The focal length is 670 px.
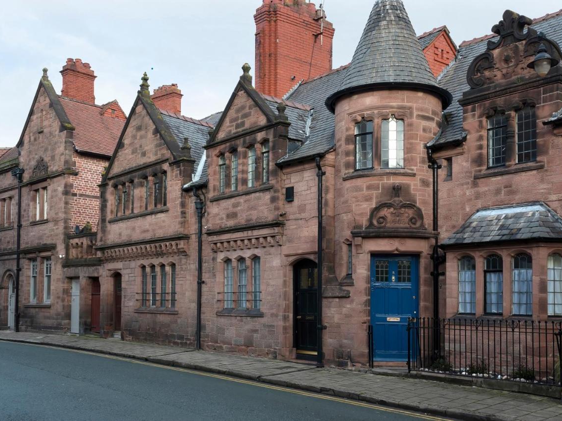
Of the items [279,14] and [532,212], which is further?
[279,14]

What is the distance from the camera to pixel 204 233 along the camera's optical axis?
23.7 metres

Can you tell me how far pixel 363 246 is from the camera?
17.7 m

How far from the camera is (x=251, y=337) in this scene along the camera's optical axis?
70.1ft

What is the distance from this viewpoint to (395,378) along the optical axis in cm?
1579

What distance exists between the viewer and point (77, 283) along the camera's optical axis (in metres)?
31.9

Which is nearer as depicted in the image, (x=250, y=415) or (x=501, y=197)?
(x=250, y=415)

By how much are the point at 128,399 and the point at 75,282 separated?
20.3 m

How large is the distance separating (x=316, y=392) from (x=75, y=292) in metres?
20.4

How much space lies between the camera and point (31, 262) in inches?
1380

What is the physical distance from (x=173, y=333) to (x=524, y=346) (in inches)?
558

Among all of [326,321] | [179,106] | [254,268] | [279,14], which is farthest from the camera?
[179,106]

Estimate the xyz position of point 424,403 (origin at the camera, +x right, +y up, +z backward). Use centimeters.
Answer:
(267, -361, -1244)

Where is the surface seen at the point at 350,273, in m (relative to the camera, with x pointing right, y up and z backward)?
(1.90, -1.72, -18.33)

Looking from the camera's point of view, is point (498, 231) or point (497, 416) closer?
point (497, 416)

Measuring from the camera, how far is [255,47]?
95.5ft

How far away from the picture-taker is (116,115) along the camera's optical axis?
39167 millimetres

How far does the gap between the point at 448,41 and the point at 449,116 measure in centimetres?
616

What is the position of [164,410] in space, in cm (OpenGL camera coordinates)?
(-207, -357, -1187)

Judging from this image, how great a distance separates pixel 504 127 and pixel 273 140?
289 inches

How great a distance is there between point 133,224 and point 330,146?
11445mm

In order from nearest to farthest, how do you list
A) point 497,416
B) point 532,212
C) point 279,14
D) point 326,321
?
point 497,416 → point 532,212 → point 326,321 → point 279,14

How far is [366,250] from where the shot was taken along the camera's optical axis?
17685 millimetres
